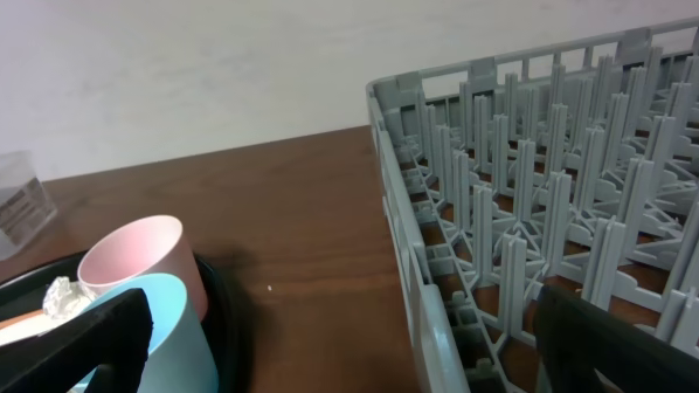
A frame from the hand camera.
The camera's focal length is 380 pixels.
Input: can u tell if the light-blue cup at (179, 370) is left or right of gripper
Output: left
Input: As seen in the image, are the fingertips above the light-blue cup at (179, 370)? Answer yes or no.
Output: yes
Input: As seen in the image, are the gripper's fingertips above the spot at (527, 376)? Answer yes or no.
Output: yes
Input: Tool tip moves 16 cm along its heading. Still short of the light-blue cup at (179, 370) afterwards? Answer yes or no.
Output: no
